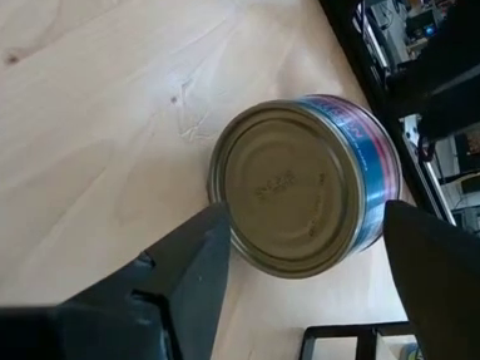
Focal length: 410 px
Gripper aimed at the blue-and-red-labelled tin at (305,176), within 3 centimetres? yep
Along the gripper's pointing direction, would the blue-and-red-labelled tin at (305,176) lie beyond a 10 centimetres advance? nope
